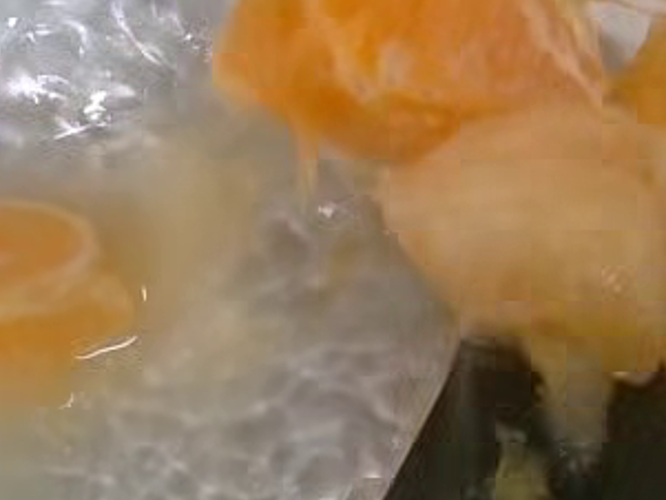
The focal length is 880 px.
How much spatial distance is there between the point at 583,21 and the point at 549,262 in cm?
2.7

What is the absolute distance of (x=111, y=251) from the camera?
0.340 feet

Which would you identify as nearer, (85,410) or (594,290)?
(594,290)

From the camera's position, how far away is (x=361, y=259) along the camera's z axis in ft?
0.315

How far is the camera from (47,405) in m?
0.106

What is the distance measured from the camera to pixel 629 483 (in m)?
0.066

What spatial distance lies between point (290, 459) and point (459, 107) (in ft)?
0.151

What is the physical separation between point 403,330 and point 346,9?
0.035 metres

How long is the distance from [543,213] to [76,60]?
0.059 m

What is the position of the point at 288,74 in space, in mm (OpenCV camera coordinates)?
(-4, -18, 90)

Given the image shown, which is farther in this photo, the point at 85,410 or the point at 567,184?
the point at 85,410

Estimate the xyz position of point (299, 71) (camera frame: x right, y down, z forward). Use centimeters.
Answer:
(-0.3, -1.8, 8.9)

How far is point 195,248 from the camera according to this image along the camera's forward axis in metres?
0.104

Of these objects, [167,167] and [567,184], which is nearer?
[567,184]

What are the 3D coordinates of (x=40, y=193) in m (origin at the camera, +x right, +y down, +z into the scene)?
(-0.033, -0.006, 0.105)

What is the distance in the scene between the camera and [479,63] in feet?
0.270

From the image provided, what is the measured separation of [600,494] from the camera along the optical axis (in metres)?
0.066

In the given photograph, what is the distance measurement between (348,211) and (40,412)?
0.143ft

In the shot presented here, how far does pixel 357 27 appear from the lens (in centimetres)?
8.5

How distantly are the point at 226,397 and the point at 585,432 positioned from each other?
4.7cm

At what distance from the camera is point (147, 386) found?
4.14 inches
